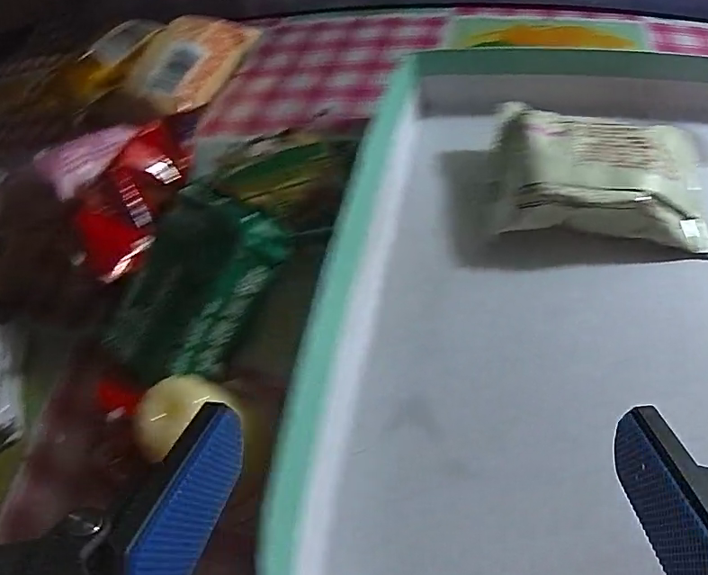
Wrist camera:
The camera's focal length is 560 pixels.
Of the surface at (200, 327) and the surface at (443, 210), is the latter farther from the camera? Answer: Yes.
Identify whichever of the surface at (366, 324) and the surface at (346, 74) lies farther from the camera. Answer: The surface at (346, 74).
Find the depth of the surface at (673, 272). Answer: Approximately 17.3 centimetres.
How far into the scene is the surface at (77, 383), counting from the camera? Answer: Approximately 21.2 centimetres.
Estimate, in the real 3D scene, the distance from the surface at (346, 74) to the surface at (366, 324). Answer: Approximately 17.1 centimetres.
